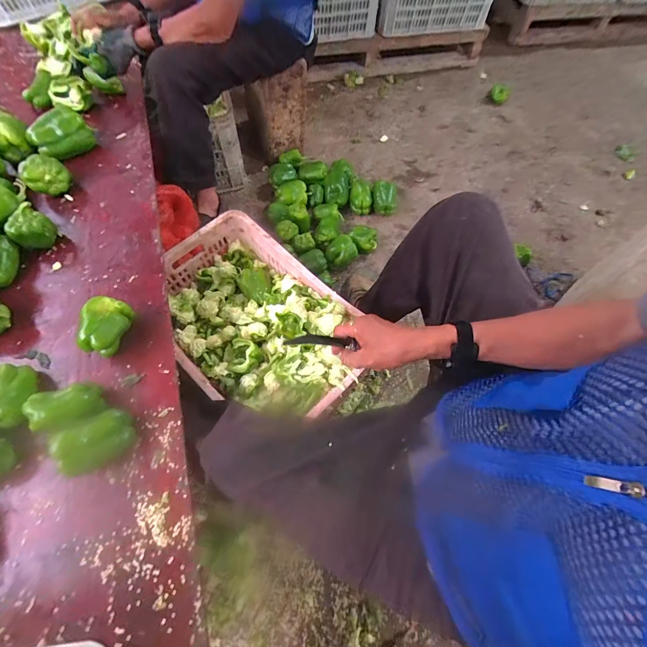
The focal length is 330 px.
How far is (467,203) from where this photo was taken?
1.742 feet

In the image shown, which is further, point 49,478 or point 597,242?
point 597,242

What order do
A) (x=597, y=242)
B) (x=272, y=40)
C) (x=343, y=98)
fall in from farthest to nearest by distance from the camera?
(x=343, y=98)
(x=597, y=242)
(x=272, y=40)

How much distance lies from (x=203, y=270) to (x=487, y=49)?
7.217 feet

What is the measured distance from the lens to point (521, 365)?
17.89 inches

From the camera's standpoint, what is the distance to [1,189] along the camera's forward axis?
647 mm

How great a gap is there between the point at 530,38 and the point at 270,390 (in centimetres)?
243.0

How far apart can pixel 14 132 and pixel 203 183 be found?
0.471 m

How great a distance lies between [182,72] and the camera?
85.1 centimetres

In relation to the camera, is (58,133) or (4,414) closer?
(4,414)

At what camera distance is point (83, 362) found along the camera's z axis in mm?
584

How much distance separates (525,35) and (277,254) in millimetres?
2092

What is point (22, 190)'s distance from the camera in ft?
2.309

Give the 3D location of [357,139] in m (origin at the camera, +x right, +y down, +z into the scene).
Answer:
(0.159, -0.854, 1.517)

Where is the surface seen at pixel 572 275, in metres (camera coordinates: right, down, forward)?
(0.845, -0.164, 1.114)

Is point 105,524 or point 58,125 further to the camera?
point 58,125

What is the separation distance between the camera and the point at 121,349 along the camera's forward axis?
23.41 inches

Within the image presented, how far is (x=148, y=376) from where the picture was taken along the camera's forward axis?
0.573 meters

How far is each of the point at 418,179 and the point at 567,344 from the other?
117.2 cm

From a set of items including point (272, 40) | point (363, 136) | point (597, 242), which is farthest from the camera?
point (363, 136)

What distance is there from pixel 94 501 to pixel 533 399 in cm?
61.4

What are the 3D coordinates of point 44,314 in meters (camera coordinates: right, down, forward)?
(-0.535, -0.017, 0.627)

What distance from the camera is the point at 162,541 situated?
46.2 centimetres
